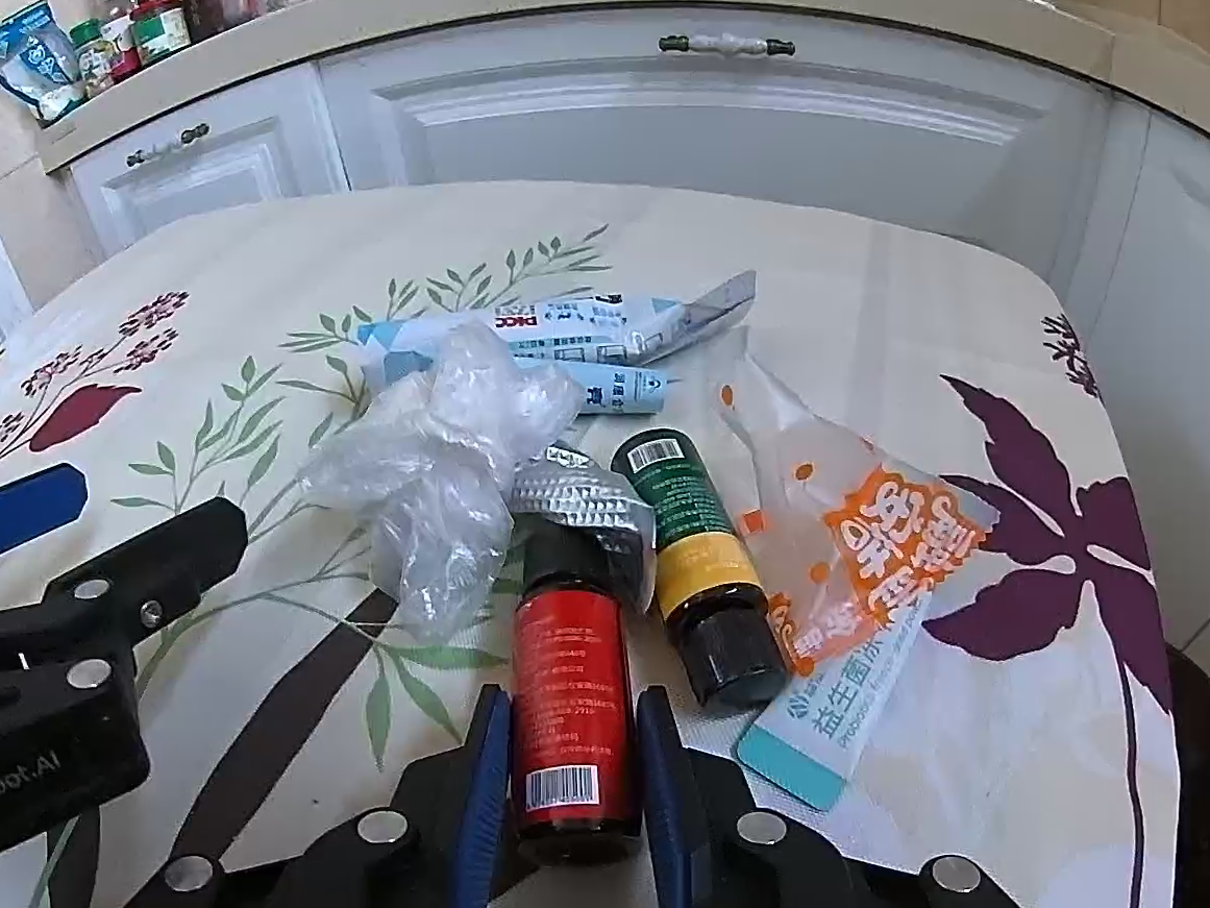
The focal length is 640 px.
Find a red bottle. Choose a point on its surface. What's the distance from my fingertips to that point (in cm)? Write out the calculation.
Where the fingertips would meet: at (581, 724), depth: about 12.9 cm
Red bottle: at (575, 804), depth: about 9.9 cm
Ahead = object depth - fingertip depth = 9.9 - 12.9 = -3.0 cm
Right of the fingertips: about -0.1 cm
Down from the fingertips: about 0.6 cm
Total distance = sqrt(ahead^2 + right^2 + down^2) = sqrt((-3.0)^2 + (-0.1)^2 + 0.6^2) = 3.1 cm
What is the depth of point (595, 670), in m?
0.117
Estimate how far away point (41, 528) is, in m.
0.143
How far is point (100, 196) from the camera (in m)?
0.542
